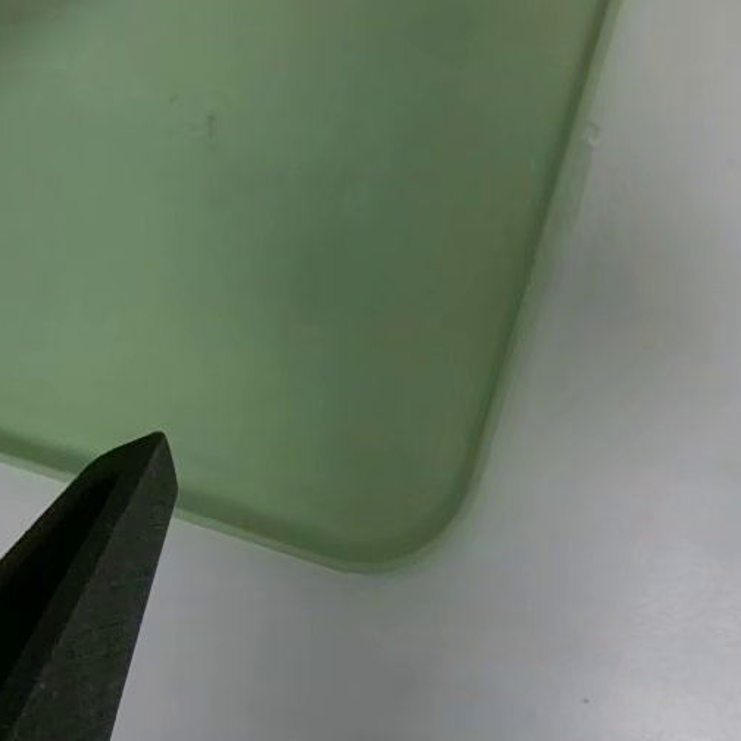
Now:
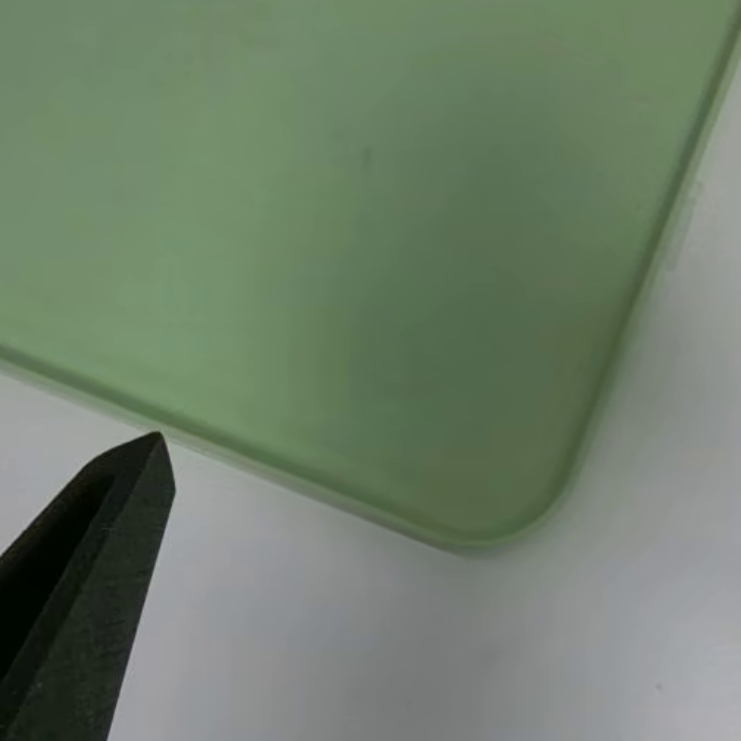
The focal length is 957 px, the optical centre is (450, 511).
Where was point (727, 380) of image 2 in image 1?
[641, 351]
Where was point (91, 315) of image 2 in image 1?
out of view
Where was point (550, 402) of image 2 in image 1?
[445, 392]
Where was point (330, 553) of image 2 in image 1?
[220, 580]
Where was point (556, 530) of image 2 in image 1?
[465, 536]
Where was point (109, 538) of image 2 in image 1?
on the gripper
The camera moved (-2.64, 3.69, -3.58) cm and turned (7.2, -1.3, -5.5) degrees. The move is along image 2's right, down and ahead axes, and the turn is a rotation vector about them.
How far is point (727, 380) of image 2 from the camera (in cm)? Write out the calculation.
Match in image 1: (641, 351)
Lens distortion: small
Corrected for the turn = (641, 351) rotated by (-7.2, 1.3, 5.5) degrees = (670, 492)
Disparity in y = 492 - 380 = 112 px
Pixels from centre = 492 - 511 = -19 px
Depth = (focal length × move down - pixels from centre × move ahead) / disparity = (957 × 3.69 - (-19) × (-3.58)) / 112 = (3531.33 - 68.02) / 112 = 3463.31 / 112 = 30.9 cm
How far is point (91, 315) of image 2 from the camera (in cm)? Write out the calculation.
Match in image 1: out of view, so can't triangulate
Depth ≈ 34.5 cm
